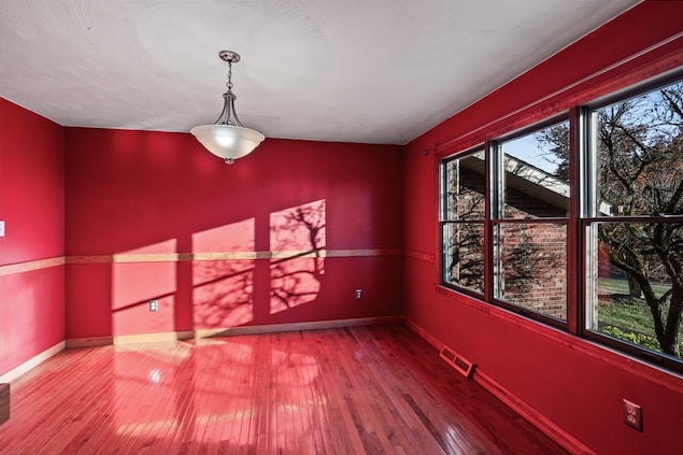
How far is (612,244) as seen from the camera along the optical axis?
190cm

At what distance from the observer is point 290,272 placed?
14.1ft

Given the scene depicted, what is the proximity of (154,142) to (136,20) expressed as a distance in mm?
2365

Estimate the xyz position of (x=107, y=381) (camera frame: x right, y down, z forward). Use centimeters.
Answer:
(-210, 138, 291)

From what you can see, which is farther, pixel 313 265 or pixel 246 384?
pixel 313 265

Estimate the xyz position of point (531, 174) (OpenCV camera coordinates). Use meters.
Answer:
(1.49, -0.41, 2.53)

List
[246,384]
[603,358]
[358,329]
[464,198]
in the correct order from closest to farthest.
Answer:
[603,358]
[246,384]
[464,198]
[358,329]

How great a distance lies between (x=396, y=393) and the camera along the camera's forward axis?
2659mm

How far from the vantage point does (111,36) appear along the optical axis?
77.3 inches

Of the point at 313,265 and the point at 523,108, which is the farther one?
the point at 313,265

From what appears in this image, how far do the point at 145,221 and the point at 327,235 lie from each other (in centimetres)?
223

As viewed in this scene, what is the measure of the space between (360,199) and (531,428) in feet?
10.2

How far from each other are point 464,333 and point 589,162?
1.87m

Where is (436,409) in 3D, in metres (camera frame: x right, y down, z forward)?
(0.71, 1.36, 2.43)

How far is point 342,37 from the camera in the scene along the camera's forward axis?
197 centimetres

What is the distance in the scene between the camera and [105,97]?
288cm

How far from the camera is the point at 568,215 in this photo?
2.12 meters

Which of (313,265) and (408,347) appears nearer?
(408,347)

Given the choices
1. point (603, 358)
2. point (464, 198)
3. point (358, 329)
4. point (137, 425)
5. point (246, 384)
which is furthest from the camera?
point (358, 329)

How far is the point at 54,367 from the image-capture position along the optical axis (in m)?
3.19

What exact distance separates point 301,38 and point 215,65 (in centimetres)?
72

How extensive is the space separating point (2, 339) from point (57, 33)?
2.68m

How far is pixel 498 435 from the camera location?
2.14m
